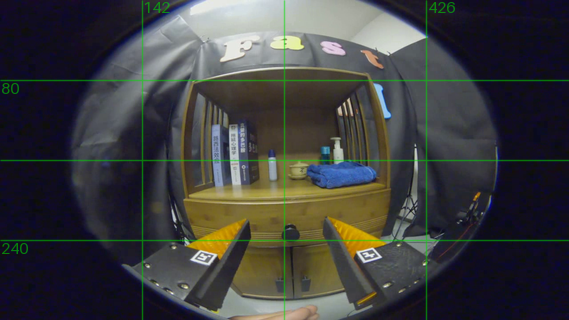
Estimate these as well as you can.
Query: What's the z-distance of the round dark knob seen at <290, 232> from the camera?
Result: The depth is 263 millimeters.
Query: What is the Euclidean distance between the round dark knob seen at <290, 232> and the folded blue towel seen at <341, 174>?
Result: They're about 211 millimeters apart.
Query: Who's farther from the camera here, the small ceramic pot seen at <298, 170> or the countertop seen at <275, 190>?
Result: The small ceramic pot is deeper.
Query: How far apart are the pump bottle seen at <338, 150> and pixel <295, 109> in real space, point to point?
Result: I'd say 302 millimeters.
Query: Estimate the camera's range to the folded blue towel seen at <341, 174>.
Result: The depth is 363 millimeters.
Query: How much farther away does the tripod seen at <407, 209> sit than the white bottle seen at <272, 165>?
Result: by 272 millimeters
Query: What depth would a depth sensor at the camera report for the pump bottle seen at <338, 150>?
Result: 587 millimeters or so.
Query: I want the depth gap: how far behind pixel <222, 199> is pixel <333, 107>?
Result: Roughly 316 millimeters farther from the camera.
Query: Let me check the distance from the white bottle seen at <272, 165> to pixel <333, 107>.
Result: I get 433 millimeters.
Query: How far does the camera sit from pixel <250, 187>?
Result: 442 millimeters from the camera.
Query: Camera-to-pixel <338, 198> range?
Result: 309 millimeters.
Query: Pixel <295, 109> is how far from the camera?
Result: Close to 650 millimeters.
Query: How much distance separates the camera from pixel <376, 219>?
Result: I'd estimate 316 millimeters.
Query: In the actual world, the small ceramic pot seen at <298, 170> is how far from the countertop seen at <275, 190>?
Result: Estimated: 187 millimeters.
